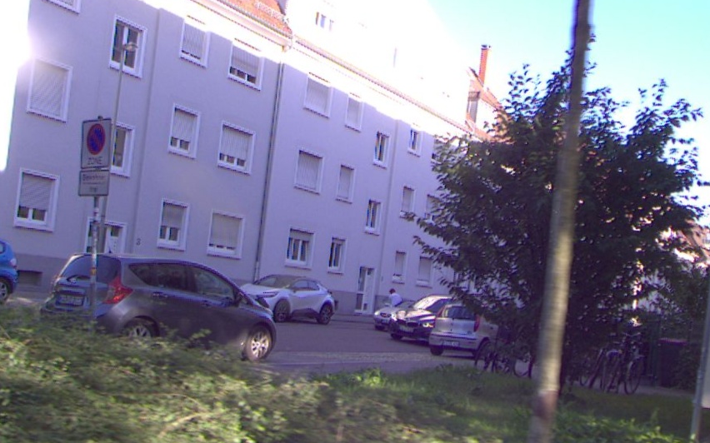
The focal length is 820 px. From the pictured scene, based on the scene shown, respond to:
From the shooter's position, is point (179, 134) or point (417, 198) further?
point (417, 198)

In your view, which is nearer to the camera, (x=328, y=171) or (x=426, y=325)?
(x=426, y=325)

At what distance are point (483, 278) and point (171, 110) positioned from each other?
61.5ft

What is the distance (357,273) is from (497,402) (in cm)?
2715

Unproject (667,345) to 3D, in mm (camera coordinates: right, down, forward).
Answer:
(6989, 2689, 17982)

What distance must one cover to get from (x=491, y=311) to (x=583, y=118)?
1037cm

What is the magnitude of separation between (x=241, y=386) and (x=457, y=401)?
6.21 m

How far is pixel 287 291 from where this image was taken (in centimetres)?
2709

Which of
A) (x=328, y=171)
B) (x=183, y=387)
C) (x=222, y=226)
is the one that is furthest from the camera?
(x=328, y=171)

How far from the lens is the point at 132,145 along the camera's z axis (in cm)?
2695

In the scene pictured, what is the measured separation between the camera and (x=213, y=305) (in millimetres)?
12734

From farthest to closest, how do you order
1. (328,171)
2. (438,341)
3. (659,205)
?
(328,171)
(438,341)
(659,205)

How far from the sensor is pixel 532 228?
11663 mm

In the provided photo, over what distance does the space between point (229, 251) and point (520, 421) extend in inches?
911

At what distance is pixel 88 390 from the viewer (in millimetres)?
4395

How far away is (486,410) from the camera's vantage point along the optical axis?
9875mm

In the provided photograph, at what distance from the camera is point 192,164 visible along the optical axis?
94.9 ft

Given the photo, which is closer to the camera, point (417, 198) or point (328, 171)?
point (328, 171)

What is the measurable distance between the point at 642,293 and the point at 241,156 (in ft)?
69.1

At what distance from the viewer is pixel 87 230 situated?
1009 inches

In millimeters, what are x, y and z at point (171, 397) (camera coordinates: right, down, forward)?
(-985, 912, 4401)

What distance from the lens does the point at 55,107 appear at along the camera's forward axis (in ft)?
80.5

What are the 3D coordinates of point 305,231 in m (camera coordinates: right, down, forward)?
(-2.02, 0.42, 34.28)
